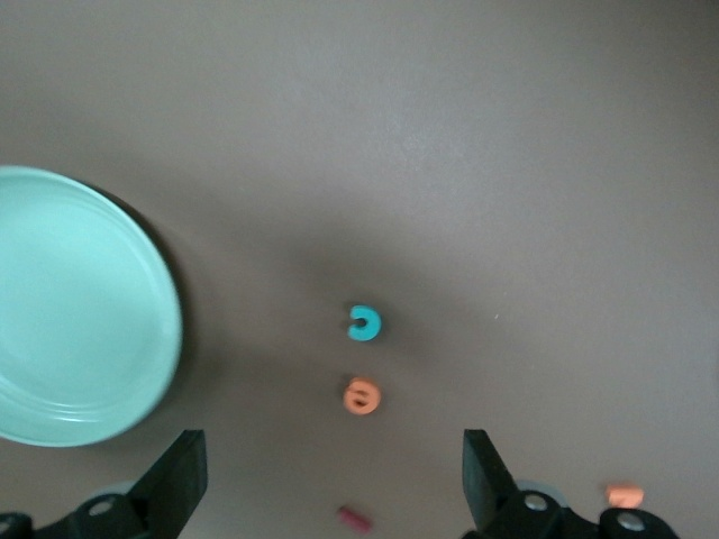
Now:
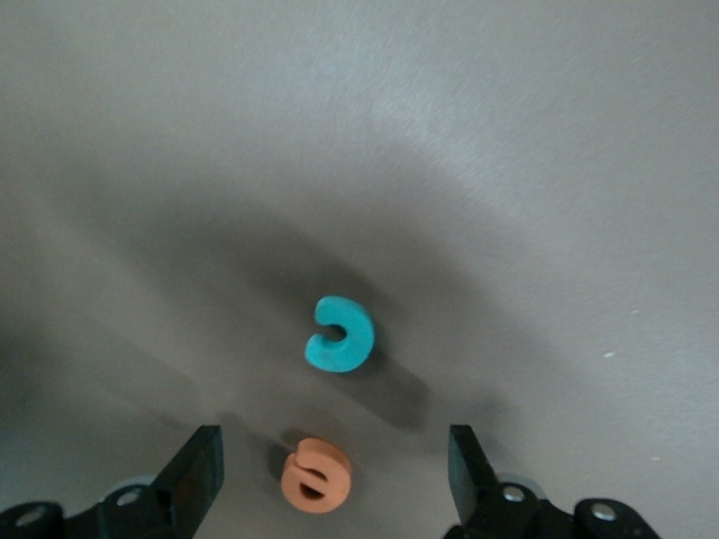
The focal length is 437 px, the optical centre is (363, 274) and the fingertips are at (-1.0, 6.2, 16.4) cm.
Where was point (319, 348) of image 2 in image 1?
[355, 330]
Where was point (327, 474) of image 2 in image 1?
[366, 393]
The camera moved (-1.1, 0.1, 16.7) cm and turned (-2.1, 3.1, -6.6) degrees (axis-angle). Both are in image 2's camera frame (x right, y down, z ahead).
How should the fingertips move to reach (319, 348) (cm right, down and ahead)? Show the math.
Same point in image 1: (355, 330)
Lens distortion: small
With the camera's turn undone = (355, 330) rotated by (2.1, -3.1, 6.6) degrees = (326, 311)
Disparity in y = 311 − 348 = -37 px
Pixels from centre = 311 − 274 = 37 px
Depth = (focal length × move down − pixels from centre × move ahead) / disparity = (437 × 0.1 − 37 × 16.7) / (-37) = (43.7 − 617.9) / (-37) = -574.2 / (-37) = 15.5 cm
Right of the camera = (x − centre x) × depth / focal length = (319 − 363) × 15.5 / 437 = -1.6 cm
Down from the camera = (y − centre y) × depth / focal length = (348 − 274) × 15.5 / 437 = 2.6 cm
From the fingertips = (right, down, depth) − fingertips = (-1.6, 2.6, 15.5) − (-1.0, 6.2, 16.4) = (-0.6, -3.6, -0.9) cm
Between the fingers? no
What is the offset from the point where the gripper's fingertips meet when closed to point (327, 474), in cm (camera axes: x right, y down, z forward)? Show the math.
Same point in image 1: (366, 393)
Lens distortion: small
With the camera's turn undone = (366, 393) rotated by (2.1, -3.1, 6.6) degrees = (330, 374)
Disparity in y = 374 − 474 = -100 px
Pixels from centre = 374 − 274 = 100 px
Depth = (focal length × move down − pixels from centre × move ahead) / disparity = (437 × 0.1 − 100 × 16.7) / (-100) = (43.7 − 1670) / (-100) = -1626.3 / (-100) = 16.3 cm
Right of the camera = (x − centre x) × depth / focal length = (327 − 363) × 16.3 / 437 = -1.3 cm
Down from the camera = (y − centre y) × depth / focal length = (474 − 274) × 16.3 / 437 = 7.5 cm
From the fingertips = (right, down, depth) − fingertips = (-1.3, 7.5, 16.3) − (-1.0, 6.2, 16.4) = (-0.3, 1.3, -0.1) cm
Between the fingers? maybe
